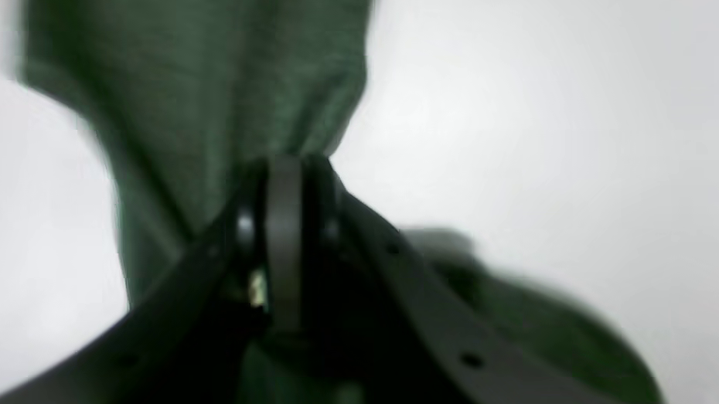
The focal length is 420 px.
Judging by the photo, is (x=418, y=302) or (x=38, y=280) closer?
(x=418, y=302)

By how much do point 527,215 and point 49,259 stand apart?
14.9cm

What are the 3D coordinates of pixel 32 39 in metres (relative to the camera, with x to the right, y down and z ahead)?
(-0.101, -0.051, 0.123)

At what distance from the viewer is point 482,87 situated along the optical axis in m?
0.119

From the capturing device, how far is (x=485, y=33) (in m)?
0.118

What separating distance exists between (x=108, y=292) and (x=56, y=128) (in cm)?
5.6

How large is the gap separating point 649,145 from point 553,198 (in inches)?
1.01

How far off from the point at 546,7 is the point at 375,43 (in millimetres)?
45

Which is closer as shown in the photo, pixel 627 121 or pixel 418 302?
pixel 418 302

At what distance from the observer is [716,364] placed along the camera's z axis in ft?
0.367

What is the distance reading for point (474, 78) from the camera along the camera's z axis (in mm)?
119

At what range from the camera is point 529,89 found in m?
0.117

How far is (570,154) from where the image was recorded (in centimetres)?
11.7

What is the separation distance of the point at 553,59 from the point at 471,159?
1.29 inches

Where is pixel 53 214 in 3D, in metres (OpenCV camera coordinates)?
(-0.101, 0.004, 0.131)

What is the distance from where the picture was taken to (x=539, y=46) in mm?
117

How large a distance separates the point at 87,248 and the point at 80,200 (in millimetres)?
16

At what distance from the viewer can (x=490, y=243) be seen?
0.119m

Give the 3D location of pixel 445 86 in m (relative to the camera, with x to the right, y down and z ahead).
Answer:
(0.023, -0.032, 0.120)

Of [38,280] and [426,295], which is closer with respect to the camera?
[426,295]

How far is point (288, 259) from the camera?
0.092 meters
